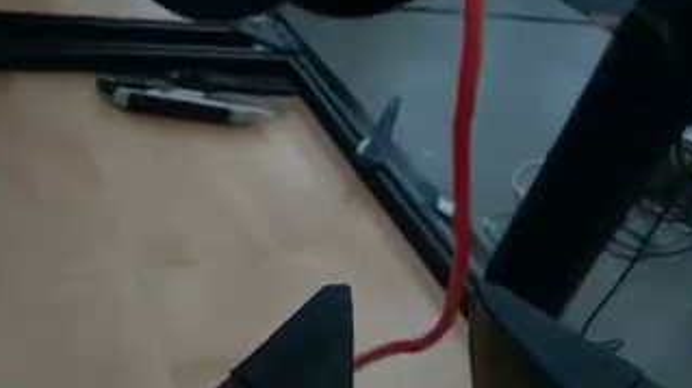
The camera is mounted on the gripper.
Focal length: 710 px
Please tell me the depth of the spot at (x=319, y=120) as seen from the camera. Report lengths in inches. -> about 26.2 in
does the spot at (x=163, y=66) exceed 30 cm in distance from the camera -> yes
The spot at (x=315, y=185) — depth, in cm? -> about 58.5 cm
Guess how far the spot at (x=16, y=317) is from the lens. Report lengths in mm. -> about 397 mm
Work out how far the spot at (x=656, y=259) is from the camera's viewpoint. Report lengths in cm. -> about 219.3 cm
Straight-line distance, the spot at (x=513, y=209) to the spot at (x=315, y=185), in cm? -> about 171.2 cm
